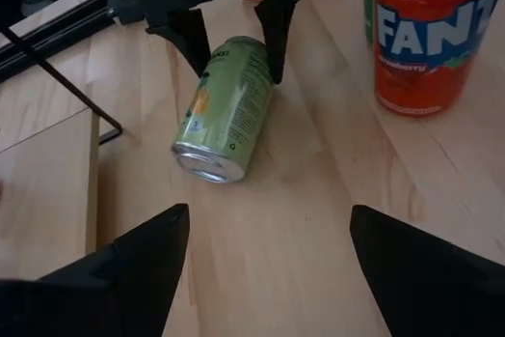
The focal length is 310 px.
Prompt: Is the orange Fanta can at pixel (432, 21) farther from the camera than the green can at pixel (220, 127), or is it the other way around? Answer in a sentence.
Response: Comparing the orange Fanta can at pixel (432, 21) with the green can at pixel (220, 127), the object at greater depth is the green can.

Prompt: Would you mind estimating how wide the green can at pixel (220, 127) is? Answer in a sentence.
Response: A gripper closing on the green can at pixel (220, 127) needs an opening of about 5.9 centimetres.

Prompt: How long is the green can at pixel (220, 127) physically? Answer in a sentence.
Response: The longest measurement of the green can at pixel (220, 127) is around 12.4 centimetres.

